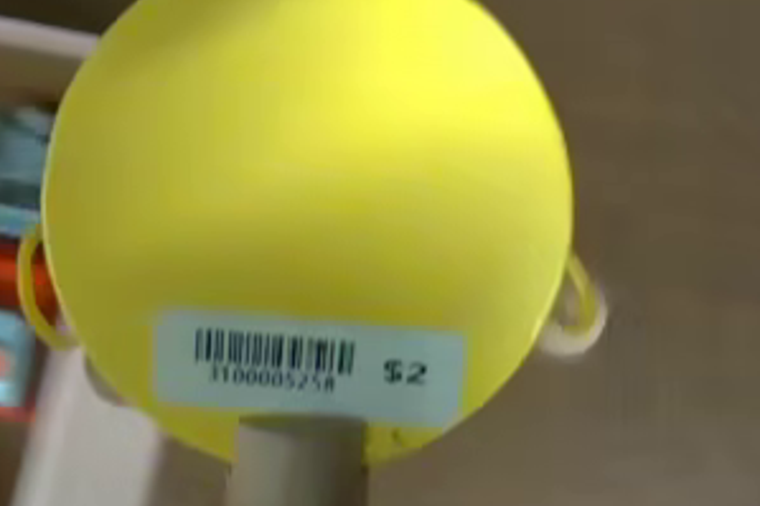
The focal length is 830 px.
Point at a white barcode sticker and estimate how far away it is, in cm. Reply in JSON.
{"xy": [255, 362], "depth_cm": 8.0}
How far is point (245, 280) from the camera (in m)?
0.079
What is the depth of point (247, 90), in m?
0.078
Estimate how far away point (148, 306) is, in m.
0.080
